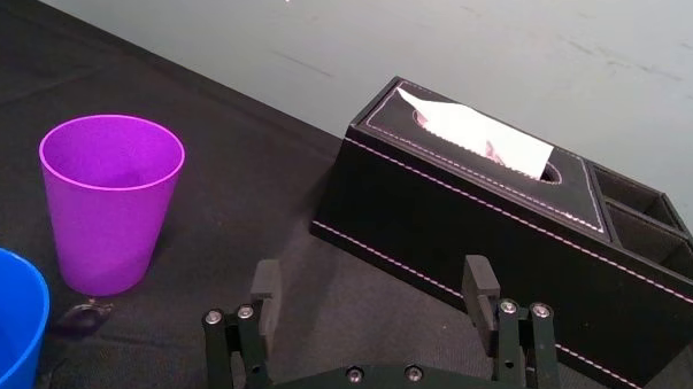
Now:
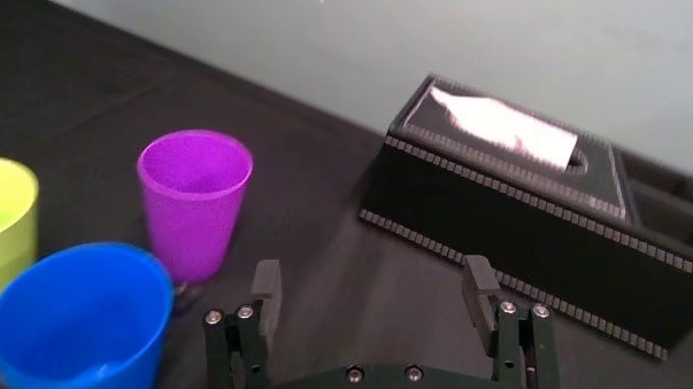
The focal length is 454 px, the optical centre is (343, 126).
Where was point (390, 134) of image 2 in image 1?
[350, 133]
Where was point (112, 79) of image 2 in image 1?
[41, 62]
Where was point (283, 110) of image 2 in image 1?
[236, 109]
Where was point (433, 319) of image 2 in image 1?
[390, 346]
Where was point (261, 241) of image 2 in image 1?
[196, 250]
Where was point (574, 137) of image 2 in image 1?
[549, 148]
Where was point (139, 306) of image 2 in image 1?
[14, 326]
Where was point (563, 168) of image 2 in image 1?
[537, 180]
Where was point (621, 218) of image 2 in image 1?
[599, 236]
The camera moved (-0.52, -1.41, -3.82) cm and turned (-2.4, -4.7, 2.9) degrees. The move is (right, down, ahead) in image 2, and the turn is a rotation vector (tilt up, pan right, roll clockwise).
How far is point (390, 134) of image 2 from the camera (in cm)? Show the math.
In image 1: (350, 133)
Lens distortion: small
Without the rotation = (350, 133) rotated by (2.4, 4.7, -2.9) degrees = (387, 113)
Disparity in y = 113 - 134 = -21 px
Pixels from centre = 113 - 126 = -13 px
Depth = (focal length * move down - pixels from centre * move ahead) / disparity = (454 * (-1.41) - (-13) * (-3.82)) / (-21) = (-640.14 - 49.66) / (-21) = -689.8 / (-21) = 32.8 cm
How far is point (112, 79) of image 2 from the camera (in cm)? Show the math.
In image 1: (41, 62)
Lens distortion: small
Without the rotation = (41, 62) rotated by (2.4, 4.7, -2.9) degrees = (87, 60)
Disparity in x = 87 - 112 = -25 px
Pixels from centre = 87 - 343 = -256 px
Depth = (focal length * move right - pixels from centre * move ahead) / disparity = (454 * (-0.52) - (-256) * (-3.82)) / (-25) = (-236.08 - 977.92) / (-25) = -1214 / (-25) = 48.6 cm
